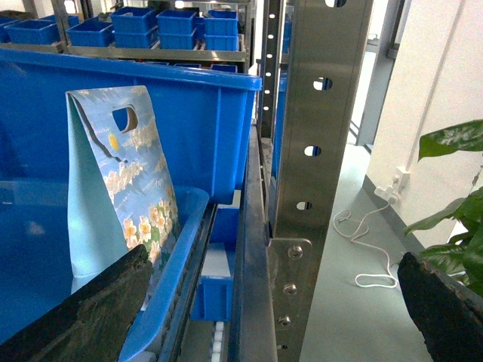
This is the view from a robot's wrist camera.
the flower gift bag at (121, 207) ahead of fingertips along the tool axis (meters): 0.089
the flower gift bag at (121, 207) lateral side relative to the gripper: left
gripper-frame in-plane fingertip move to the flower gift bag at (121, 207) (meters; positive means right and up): [-0.095, -0.041]
